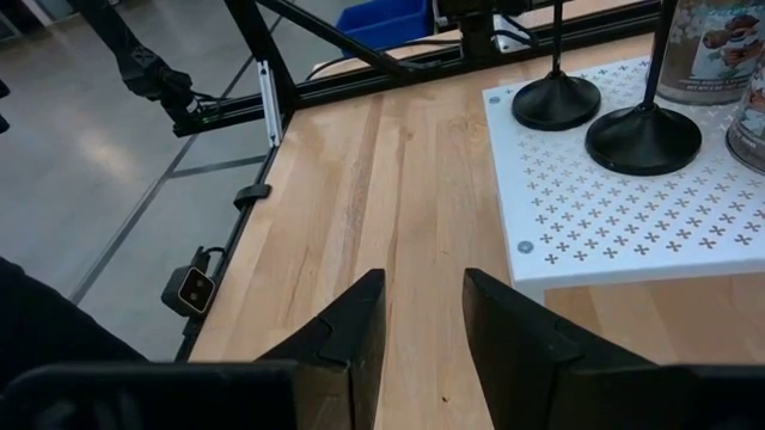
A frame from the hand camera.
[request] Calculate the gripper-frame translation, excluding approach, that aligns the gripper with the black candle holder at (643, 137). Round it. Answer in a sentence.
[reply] You'd go 16 centimeters to the right and 2 centimeters up.
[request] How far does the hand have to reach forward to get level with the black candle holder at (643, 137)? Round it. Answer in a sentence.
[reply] I'd say 16 centimeters.
